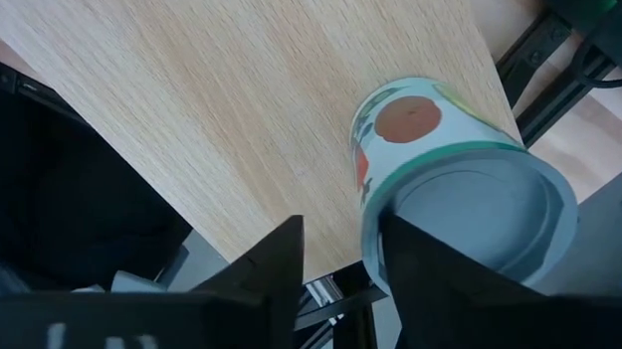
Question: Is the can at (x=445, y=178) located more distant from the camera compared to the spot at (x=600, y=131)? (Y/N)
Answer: N

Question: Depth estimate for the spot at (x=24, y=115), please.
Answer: Roughly 39.1 cm from the viewpoint.

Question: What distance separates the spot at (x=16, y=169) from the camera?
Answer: Its depth is about 42.8 cm.

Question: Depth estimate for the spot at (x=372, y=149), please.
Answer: It's 12.1 cm away.

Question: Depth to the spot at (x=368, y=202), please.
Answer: Roughly 10.2 cm from the viewpoint.

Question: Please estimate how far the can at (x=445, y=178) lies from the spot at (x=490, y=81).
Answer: Estimated: 7.5 cm.

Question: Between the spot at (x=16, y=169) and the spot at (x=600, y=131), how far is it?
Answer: It's about 67.1 cm.

